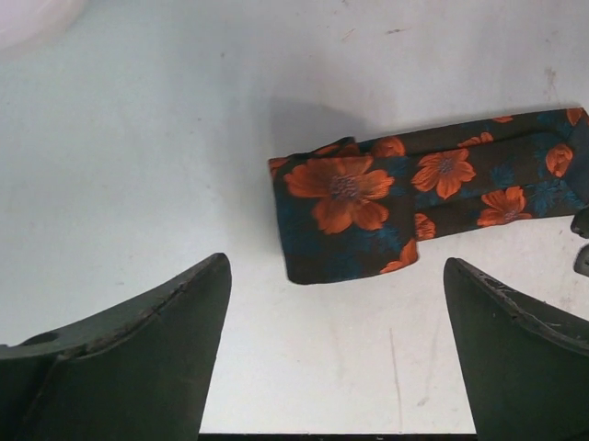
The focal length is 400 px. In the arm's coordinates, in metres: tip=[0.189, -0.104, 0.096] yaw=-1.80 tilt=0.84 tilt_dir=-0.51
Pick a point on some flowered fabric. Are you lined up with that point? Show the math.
Flowered fabric: pixel (376, 195)
Spot straight below the gripper: (309, 251)
Error right in the picture ≈ 0.035 m
Error up in the picture ≈ 0.027 m
Picture right, in the arm's axes = (cos(yaw), sin(yaw)) = (cos(-1.80), sin(-1.80)) = (-0.227, -0.974)
Picture up, in the arm's axes = (-sin(yaw), cos(yaw)) = (0.974, -0.227)
Move = error right · picture right + error up · picture up = 0.035 · (-0.227, -0.974) + 0.027 · (0.974, -0.227) = (0.018, -0.040) m
Goal = tip + move = (0.189, -0.104) + (0.018, -0.040) = (0.207, -0.144) m
Distance to move = √(0.018² + (-0.040)²) = 0.044 m
Lined up (within 0.02 m)? 0.044 ≥ 0.02, so no
